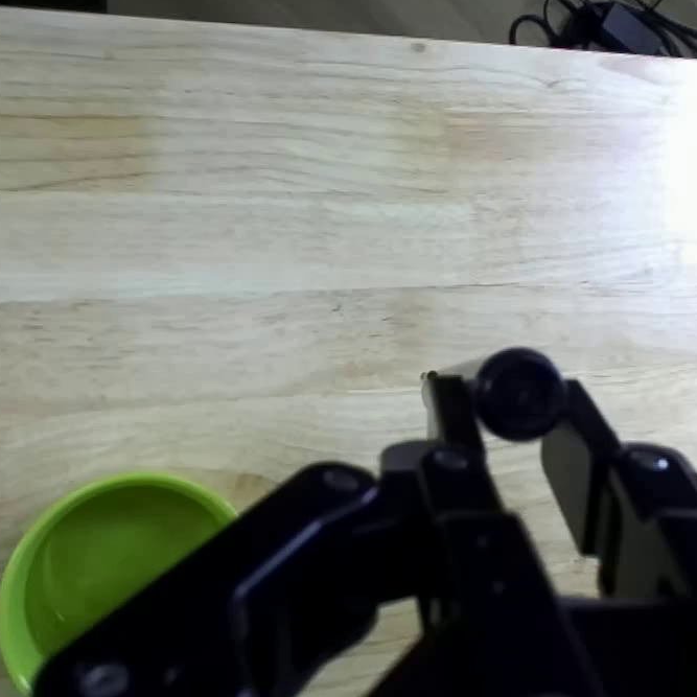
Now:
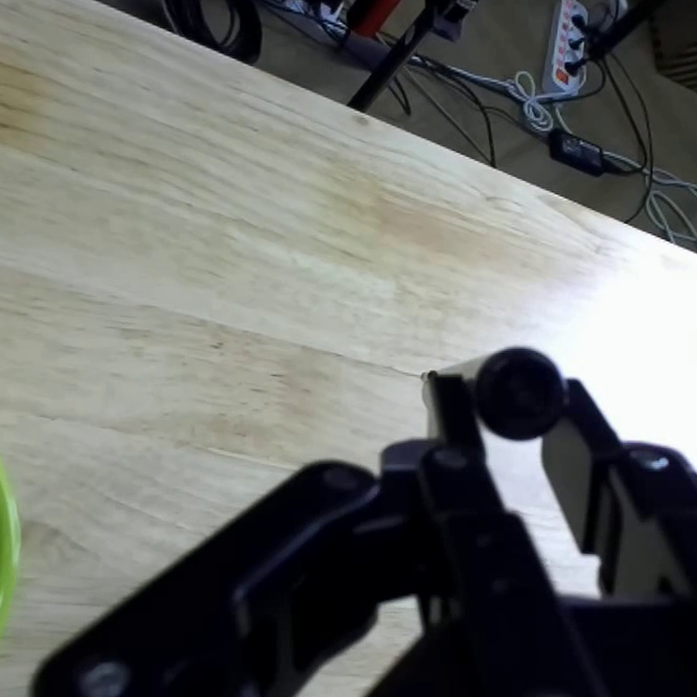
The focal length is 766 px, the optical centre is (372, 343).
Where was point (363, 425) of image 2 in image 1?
[461, 340]
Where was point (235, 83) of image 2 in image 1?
[301, 55]
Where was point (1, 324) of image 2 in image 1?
[183, 340]
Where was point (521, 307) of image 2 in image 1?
[590, 189]
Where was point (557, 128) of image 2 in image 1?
out of view
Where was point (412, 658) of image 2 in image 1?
on the gripper
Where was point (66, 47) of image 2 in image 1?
[158, 79]
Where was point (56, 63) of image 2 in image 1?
[156, 98]
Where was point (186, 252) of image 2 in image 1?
[296, 236]
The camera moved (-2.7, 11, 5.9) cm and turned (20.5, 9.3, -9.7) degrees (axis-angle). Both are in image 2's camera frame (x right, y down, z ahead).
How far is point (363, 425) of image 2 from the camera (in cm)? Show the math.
Match in image 1: (461, 340)
Lens distortion: small
Corrected for the turn = (461, 340) rotated by (-20.5, -9.3, 9.7) degrees = (312, 630)
Disparity in y = 630 - 425 = 205 px
Pixels from centre = 630 - 343 = 287 px
Depth = (focal length × move down - pixels from centre × move ahead) / disparity = (766 × 11 - 287 × 5.9) / 205 = (8426 - 1693.3) / 205 = 6732.7 / 205 = 32.8 cm
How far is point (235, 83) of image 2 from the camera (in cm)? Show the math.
Match in image 1: (301, 55)
Lens distortion: small
Corrected for the turn = (301, 55) rotated by (-20.5, -9.3, 9.7) degrees = (206, 320)
Disparity in y = 320 - 83 = 237 px
Pixels from centre = 320 - 343 = -23 px
Depth = (focal length × move down - pixels from centre × move ahead) / disparity = (766 × 11 - (-23) × 5.9) / 237 = (8426 - (-135.7)) / 237 = 8561.7 / 237 = 36.1 cm
